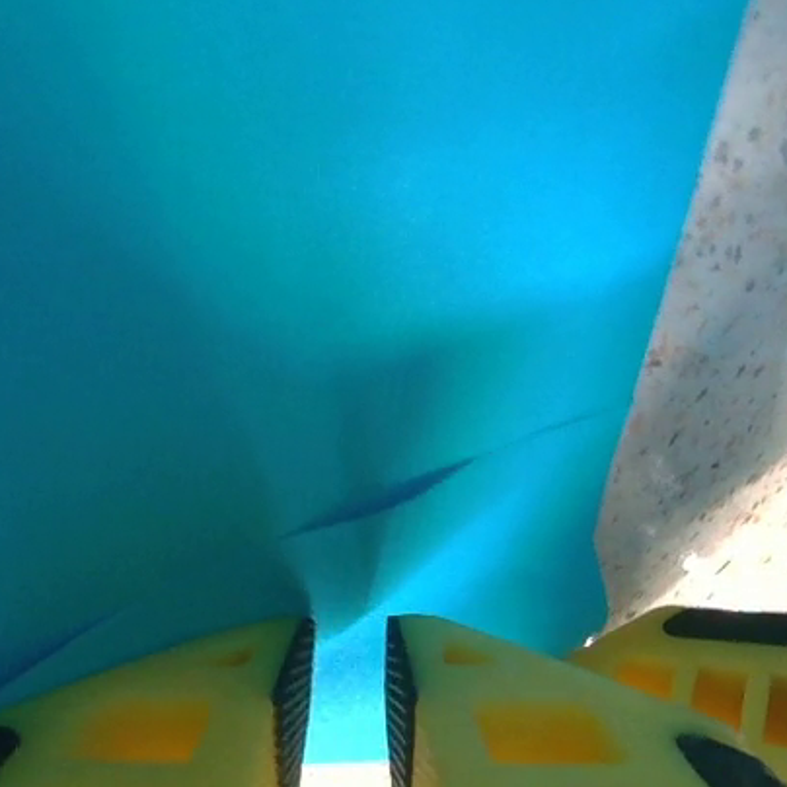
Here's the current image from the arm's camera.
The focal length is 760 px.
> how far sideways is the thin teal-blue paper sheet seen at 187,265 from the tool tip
Left 1.3cm
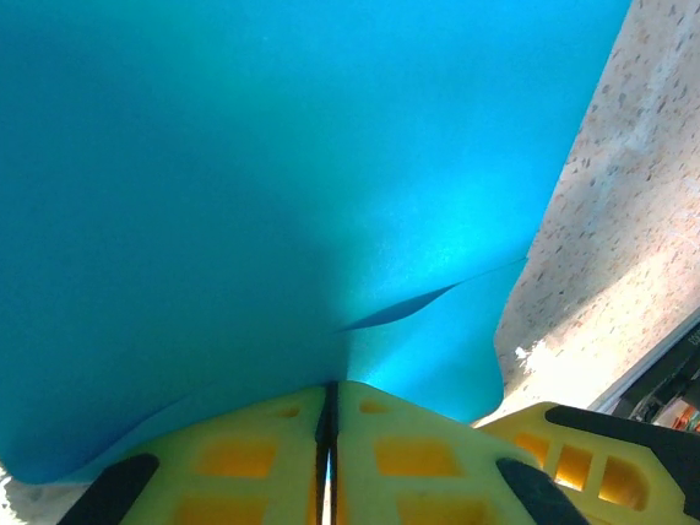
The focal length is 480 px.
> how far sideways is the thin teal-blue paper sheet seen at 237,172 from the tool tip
Left 1.0cm
